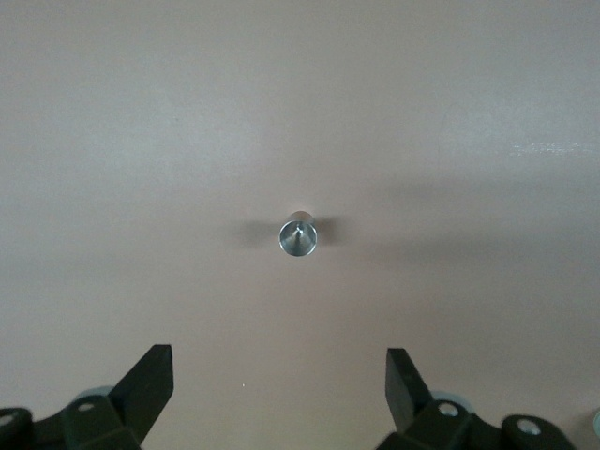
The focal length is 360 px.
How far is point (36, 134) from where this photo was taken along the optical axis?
563 millimetres

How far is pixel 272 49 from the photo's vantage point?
1.742 ft

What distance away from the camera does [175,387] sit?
63.8cm

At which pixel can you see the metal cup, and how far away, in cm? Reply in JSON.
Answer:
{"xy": [299, 236], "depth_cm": 47.4}

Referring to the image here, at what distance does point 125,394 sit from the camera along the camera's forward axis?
4.75 inches

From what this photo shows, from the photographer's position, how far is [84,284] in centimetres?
60.6

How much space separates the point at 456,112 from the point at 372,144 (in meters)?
0.132

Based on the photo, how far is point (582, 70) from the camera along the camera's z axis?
0.526 meters

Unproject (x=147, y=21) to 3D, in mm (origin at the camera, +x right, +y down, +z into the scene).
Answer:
(-228, -305, 528)

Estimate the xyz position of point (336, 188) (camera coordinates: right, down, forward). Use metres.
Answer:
(0.051, -0.062, 0.566)

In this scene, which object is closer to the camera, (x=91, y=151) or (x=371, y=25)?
(x=371, y=25)

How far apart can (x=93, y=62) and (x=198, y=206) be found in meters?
0.264

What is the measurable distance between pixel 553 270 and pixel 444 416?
603 mm

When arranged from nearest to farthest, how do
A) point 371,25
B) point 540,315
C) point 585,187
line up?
point 371,25 < point 585,187 < point 540,315

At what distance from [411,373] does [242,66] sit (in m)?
0.519

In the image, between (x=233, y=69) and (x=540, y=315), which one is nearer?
(x=233, y=69)

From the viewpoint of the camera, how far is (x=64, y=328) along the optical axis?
0.622 m

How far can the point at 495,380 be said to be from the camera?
2.029 ft
